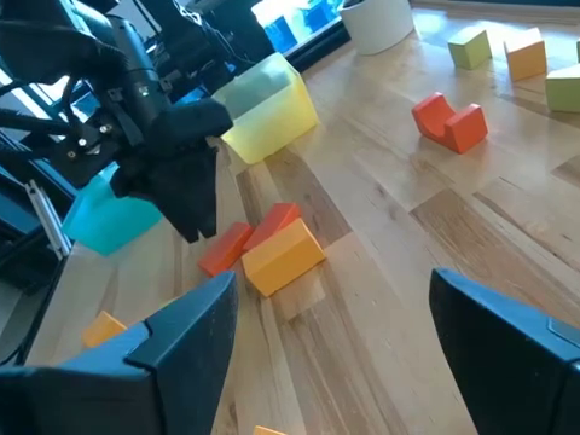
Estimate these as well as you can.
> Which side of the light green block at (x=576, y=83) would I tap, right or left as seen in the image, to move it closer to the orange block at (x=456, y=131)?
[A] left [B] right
[B] right
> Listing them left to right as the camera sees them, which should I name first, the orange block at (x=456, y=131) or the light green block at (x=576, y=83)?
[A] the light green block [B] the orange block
[B] the orange block
